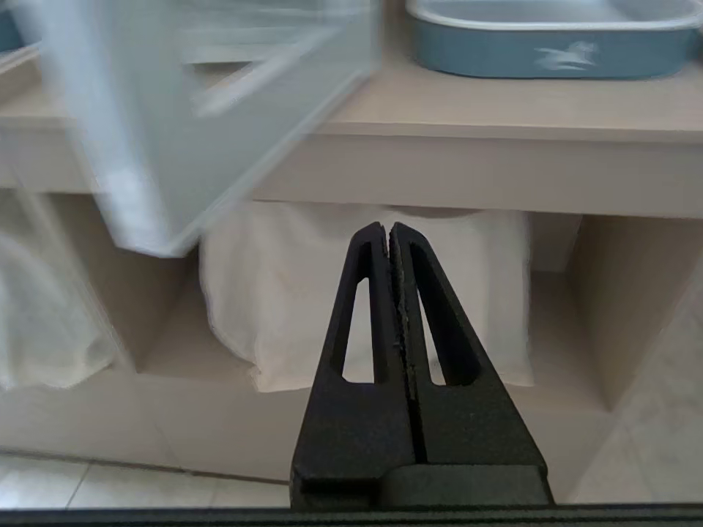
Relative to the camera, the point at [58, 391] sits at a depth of 920 mm.
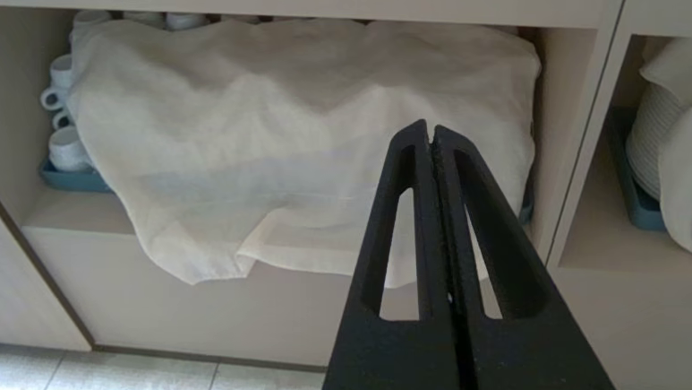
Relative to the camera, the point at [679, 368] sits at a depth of 980 mm.
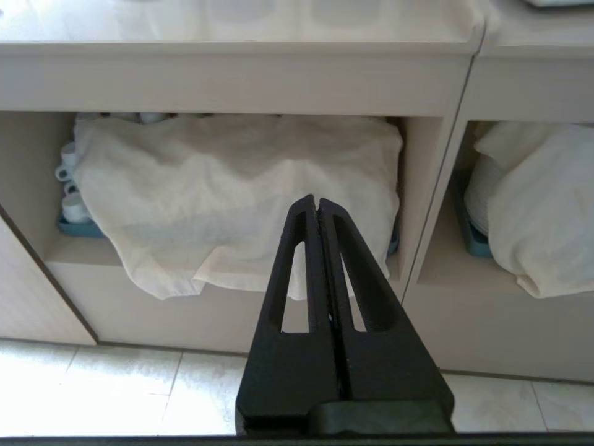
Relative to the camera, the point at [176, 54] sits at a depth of 535 mm.
